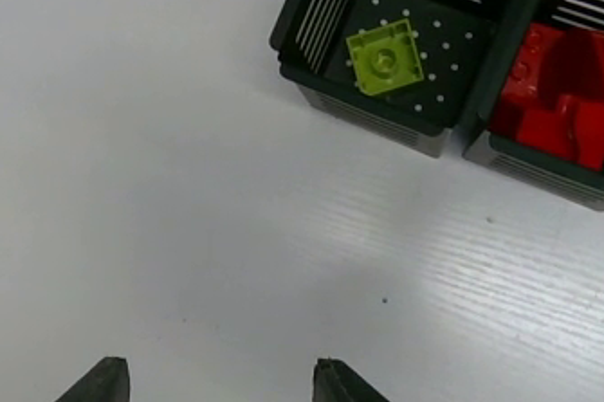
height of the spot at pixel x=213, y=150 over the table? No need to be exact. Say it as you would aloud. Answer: zero centimetres
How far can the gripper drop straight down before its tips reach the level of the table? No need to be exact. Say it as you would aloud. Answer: twenty-five centimetres
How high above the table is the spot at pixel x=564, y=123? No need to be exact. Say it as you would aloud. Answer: seven centimetres
